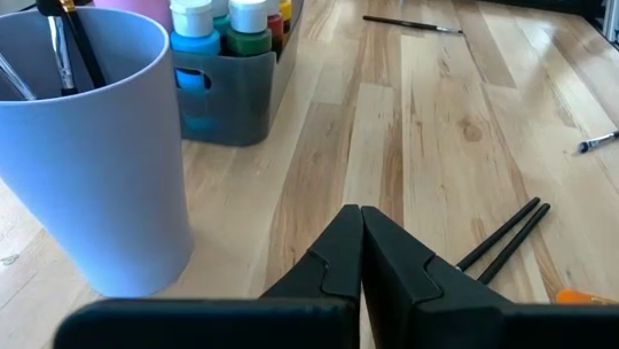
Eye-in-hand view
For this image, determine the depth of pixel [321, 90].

14.7 in or so.

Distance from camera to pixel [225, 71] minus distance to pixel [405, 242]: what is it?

Looks like 6.8 in.

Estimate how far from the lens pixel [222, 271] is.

Looks like 8.7 in.

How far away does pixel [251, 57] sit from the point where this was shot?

I'd estimate 9.7 in.

